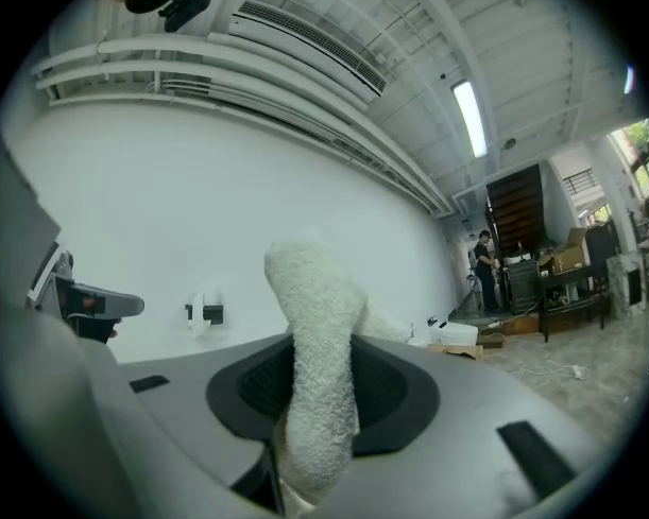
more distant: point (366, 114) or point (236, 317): Point (366, 114)
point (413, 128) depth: 1.56 m
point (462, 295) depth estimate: 3.60 m
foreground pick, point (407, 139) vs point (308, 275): Point (308, 275)
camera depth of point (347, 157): 1.62 m
